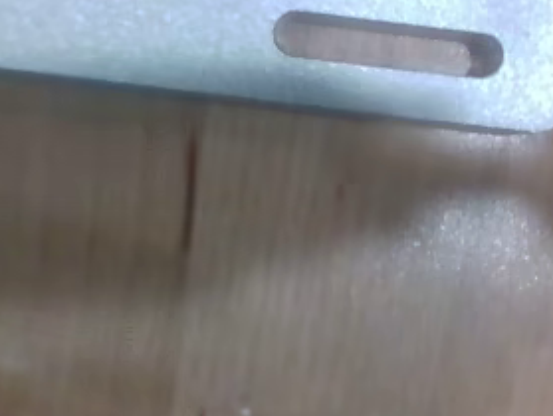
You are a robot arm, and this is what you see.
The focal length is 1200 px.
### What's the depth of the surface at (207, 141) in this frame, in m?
Depth: 0.167 m.

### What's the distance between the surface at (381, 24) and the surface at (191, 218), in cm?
It's about 3.7 cm.

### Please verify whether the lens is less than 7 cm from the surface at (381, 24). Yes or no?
No.

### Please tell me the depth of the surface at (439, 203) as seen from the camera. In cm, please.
17.1 cm or so.

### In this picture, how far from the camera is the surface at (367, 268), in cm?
Around 17.0 cm.

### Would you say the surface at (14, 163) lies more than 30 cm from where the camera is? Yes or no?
No.

